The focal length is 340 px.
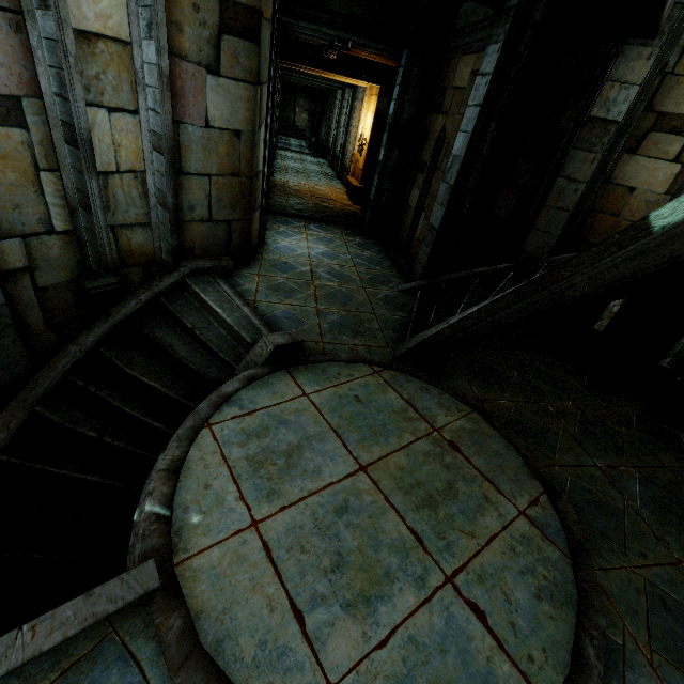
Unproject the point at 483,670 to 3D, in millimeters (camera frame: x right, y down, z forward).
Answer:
(843, 1958, 2037)

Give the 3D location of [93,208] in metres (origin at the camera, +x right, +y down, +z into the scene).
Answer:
(-3.00, -1.61, 4.13)

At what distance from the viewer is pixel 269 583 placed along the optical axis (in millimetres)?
2189

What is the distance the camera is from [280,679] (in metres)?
1.84

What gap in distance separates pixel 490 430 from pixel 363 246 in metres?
5.67

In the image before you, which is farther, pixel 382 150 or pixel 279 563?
pixel 382 150

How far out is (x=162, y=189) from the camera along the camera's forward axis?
185 inches

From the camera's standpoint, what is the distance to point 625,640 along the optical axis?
232cm

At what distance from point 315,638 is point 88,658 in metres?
1.19

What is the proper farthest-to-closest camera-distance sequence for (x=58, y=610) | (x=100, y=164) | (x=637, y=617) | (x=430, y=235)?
(x=430, y=235)
(x=100, y=164)
(x=637, y=617)
(x=58, y=610)

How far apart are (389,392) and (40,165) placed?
4.43 metres

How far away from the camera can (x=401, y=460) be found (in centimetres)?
320

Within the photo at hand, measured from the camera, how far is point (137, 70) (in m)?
3.76

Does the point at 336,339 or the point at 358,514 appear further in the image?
the point at 336,339

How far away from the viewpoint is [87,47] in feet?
11.3

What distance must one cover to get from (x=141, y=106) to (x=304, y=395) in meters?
3.82

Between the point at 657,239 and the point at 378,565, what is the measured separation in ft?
10.5

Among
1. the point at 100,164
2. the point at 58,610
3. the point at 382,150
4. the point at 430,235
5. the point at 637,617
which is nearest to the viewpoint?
the point at 58,610

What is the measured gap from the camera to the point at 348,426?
11.2 feet

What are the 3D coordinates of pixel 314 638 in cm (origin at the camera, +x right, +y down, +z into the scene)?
(-16, 174, 201)

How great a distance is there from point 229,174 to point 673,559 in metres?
6.55

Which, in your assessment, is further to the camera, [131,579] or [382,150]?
[382,150]

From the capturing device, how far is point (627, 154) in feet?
15.0
